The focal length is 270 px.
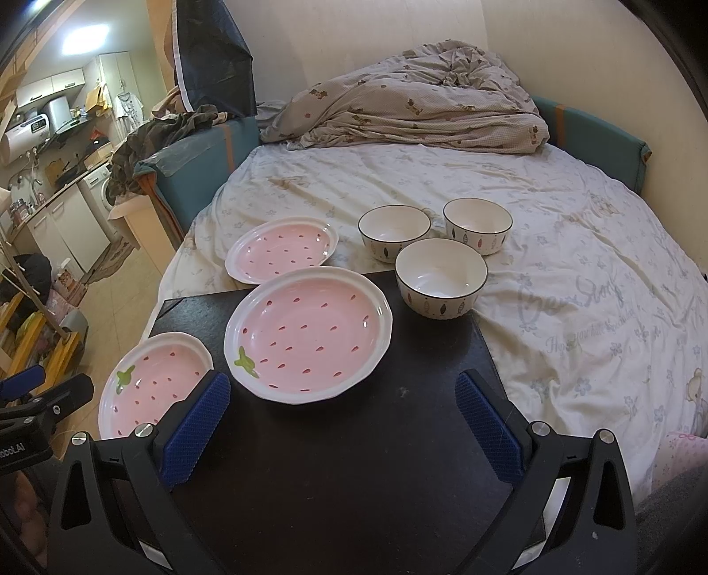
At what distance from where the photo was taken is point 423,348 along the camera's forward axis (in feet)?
0.978

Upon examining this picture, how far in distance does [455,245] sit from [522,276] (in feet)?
0.350

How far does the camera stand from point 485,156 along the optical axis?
0.722 m

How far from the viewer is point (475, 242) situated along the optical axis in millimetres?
356

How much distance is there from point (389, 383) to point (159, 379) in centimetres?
29.9

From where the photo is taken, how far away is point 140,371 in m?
0.297

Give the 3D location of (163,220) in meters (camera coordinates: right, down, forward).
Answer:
(-0.444, -0.183, 0.552)

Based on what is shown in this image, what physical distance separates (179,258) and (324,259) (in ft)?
1.092

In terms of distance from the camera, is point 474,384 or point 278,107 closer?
point 474,384

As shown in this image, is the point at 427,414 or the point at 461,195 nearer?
the point at 427,414

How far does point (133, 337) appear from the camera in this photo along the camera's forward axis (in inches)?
40.98

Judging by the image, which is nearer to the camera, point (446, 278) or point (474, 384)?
point (474, 384)

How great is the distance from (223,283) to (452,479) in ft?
1.412

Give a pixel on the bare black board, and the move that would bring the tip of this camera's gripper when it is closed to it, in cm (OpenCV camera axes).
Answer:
(354, 465), offset (0.9, 12.1, 8.7)

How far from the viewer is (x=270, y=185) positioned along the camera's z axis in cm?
71.1

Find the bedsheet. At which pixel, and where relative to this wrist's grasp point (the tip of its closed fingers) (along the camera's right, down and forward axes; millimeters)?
(575, 266), offset (384, -84, 197)

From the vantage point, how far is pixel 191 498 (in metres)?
0.192

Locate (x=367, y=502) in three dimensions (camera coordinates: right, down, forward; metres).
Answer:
(0.021, 0.183, 0.188)

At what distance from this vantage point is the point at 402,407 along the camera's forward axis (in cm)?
25.2
